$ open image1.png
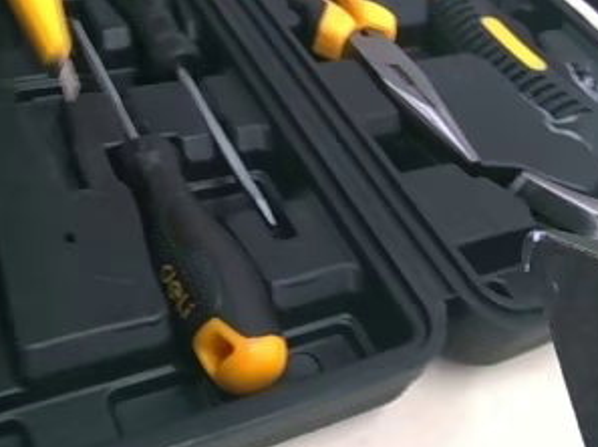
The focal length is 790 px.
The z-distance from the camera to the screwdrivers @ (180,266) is 20.5 centimeters.
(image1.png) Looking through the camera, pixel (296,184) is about 24.0 centimeters away.
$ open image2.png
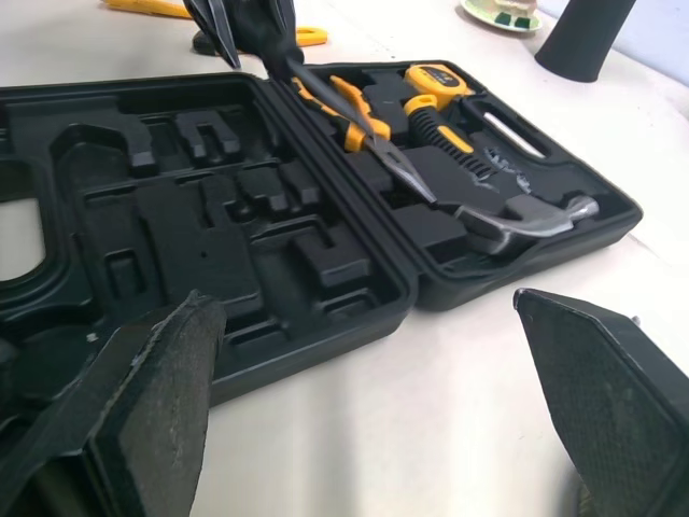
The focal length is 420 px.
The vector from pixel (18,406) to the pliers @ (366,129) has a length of 22.7 centimeters.
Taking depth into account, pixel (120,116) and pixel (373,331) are 20.3 centimeters apart.
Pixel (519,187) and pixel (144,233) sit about 22.3 centimeters from each other.
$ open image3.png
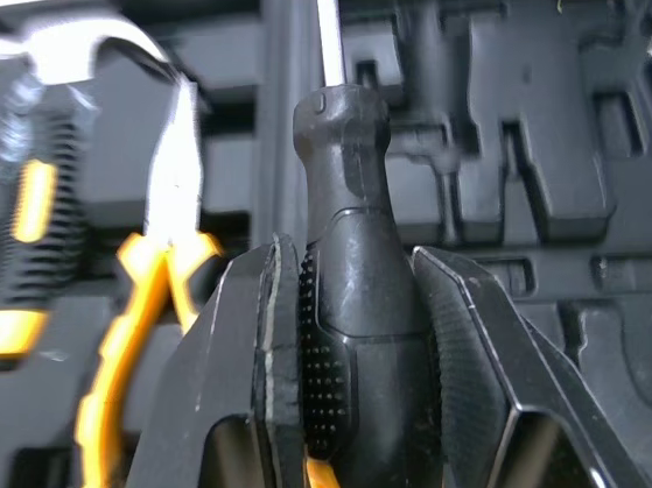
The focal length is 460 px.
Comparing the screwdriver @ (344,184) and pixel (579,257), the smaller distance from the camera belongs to the screwdriver @ (344,184).
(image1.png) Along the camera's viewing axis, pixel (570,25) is 33.8 centimeters out.
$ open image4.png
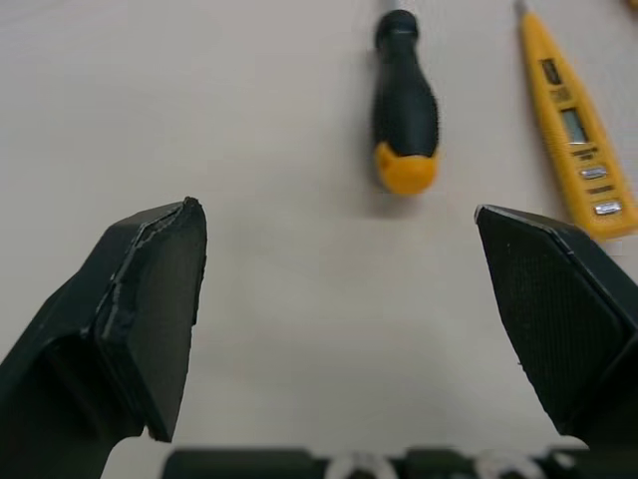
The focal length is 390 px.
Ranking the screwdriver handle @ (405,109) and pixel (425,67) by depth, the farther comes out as pixel (425,67).
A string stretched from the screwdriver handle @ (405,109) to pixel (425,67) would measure 4.7 centimeters.
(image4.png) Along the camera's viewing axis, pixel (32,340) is 5.3 centimeters out.
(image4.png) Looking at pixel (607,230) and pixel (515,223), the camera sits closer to pixel (515,223).
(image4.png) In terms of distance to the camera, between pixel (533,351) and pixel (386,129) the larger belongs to pixel (386,129).
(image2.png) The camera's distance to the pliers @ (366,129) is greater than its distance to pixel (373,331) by 9.7 centimeters.
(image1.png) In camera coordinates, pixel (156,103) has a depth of 24.8 centimeters.
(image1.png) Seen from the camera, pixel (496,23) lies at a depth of 31.8 centimeters.
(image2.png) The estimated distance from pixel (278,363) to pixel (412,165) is 16.4 centimeters.
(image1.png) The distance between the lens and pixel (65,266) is 19.7 centimeters.
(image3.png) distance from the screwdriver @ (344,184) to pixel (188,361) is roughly 4.6 centimeters
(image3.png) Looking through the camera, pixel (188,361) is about 6.0 centimeters away.
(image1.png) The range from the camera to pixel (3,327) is 18.5 centimeters.
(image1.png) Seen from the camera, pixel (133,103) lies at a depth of 24.5 centimeters.
